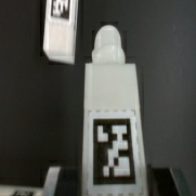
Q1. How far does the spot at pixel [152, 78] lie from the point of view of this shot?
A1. Around 21.7cm

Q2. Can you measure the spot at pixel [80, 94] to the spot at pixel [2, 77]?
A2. Around 9.1cm

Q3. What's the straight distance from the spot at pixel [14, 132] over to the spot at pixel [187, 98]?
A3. Around 21.6cm

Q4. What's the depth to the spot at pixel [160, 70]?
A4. Around 21.8cm

